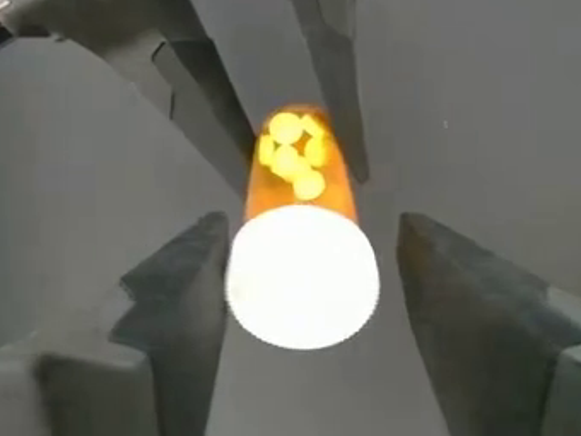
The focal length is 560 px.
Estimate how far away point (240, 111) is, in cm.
15.1
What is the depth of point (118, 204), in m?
0.307
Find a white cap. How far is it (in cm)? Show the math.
Location: (303, 282)
Endpoints: (226, 277), (378, 277)
Size in pixels = 378 - 226 = 152 px
True size ~ 2.5 cm
Distance = focal length * true size / size in pixels = 560 * 2.5 / 152 = 9.2 cm
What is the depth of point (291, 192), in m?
0.109
